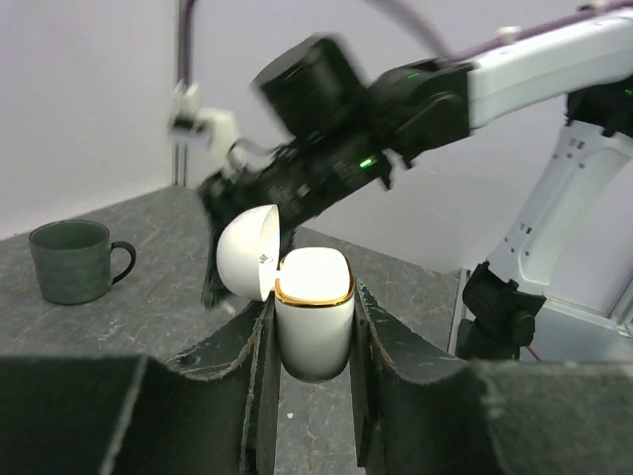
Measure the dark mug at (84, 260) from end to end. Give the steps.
Physical span ≈ 11.6 cm
Endpoints: (75, 219), (94, 300)
Apparent span = √((94 − 75)² + (300 − 219)²) = 83 px
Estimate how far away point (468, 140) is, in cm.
73.0
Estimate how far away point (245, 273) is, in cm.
10.8
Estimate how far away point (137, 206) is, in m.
0.82
